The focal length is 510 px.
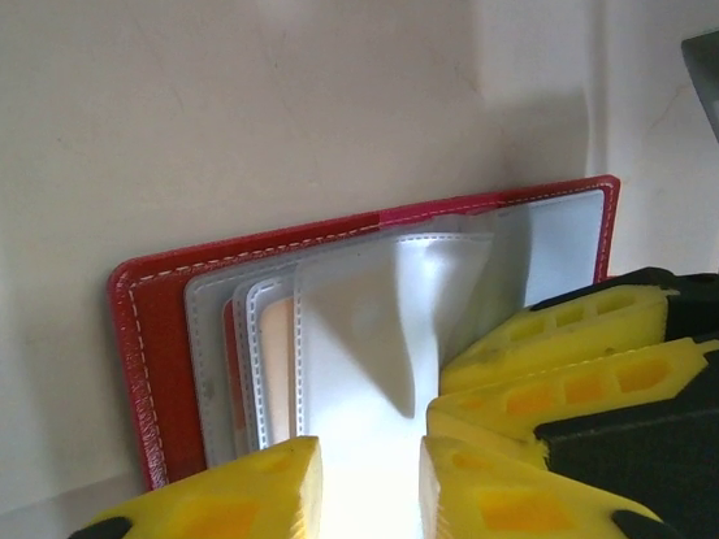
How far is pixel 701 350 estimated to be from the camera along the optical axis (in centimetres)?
9.9

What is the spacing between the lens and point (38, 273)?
8.0cm

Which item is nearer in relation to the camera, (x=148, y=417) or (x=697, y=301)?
(x=148, y=417)

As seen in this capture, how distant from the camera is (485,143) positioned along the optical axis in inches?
5.36

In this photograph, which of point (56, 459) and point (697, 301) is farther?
point (697, 301)

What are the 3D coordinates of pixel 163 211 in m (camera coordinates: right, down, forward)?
(-0.034, -0.010, 0.089)

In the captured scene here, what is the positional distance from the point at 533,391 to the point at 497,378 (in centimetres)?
2.4

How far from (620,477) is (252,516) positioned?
6.8 centimetres

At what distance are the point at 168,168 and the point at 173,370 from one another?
0.036m

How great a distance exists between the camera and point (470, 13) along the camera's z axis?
0.399 ft

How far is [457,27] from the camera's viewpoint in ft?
0.395

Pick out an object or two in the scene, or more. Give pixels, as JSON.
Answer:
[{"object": "clear sleeve", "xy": [375, 337]}]

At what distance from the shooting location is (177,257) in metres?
0.090

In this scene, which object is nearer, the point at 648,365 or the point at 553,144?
the point at 648,365

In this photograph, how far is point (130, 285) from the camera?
86mm

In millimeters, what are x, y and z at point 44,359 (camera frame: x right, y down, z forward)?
(-52, 15, 83)

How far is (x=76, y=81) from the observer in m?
0.077

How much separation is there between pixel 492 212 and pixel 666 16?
0.111 meters
